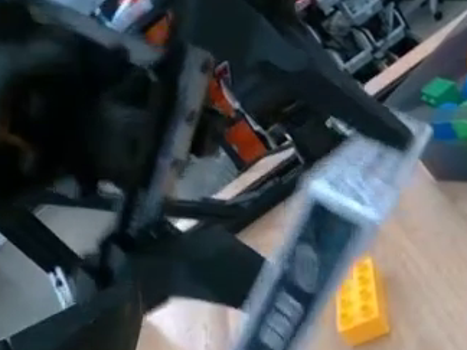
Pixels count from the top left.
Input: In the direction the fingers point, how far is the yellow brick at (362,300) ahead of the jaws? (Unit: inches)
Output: about 7.9 inches
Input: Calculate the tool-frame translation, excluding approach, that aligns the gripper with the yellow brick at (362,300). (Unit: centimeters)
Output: 6.1 centimeters right; 11.8 centimeters down
